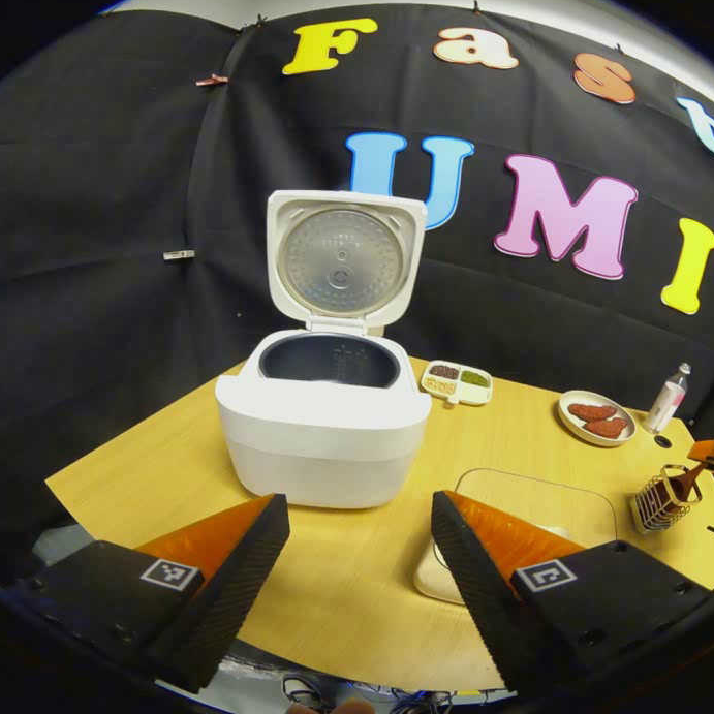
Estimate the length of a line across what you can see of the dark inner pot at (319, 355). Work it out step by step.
Real size ≈ 20.3 cm
Edges: (263, 352), (398, 364)
Size in pixels = √((398 - 263)² + (364 - 352)²) = 136 px
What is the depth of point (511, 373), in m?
0.831
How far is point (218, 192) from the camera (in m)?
0.842
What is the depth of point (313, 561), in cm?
29.6
